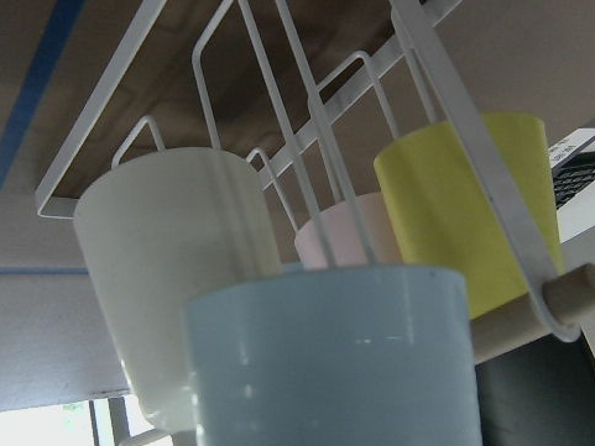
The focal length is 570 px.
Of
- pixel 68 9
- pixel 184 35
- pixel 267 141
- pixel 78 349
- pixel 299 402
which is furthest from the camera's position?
pixel 78 349

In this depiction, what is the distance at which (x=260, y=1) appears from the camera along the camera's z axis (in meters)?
0.255

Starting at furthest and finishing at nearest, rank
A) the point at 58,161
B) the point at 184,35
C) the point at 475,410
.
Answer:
the point at 58,161
the point at 184,35
the point at 475,410

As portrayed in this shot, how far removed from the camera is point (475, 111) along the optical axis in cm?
19.6

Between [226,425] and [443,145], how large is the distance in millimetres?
142

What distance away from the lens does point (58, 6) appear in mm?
229

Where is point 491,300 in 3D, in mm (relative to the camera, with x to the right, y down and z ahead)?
(73, 29, 215)

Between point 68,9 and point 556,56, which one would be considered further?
point 556,56

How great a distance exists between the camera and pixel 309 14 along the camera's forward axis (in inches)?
10.60

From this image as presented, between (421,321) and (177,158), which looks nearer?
(421,321)

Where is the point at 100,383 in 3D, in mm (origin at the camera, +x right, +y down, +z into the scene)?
(-252, 206, 733)

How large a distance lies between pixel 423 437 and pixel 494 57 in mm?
285

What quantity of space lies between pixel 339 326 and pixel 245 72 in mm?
203

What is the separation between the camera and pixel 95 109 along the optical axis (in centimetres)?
27.2

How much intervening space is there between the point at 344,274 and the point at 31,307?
42.3 cm

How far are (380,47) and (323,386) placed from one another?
0.755 feet

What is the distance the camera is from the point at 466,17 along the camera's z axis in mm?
307

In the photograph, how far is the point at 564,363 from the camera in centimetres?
56.6

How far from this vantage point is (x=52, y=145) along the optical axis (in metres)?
0.302

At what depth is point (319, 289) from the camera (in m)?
0.121

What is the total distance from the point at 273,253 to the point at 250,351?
9.0 centimetres

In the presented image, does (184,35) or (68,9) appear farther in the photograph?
(184,35)

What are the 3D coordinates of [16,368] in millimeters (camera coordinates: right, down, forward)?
(-291, 151, 592)
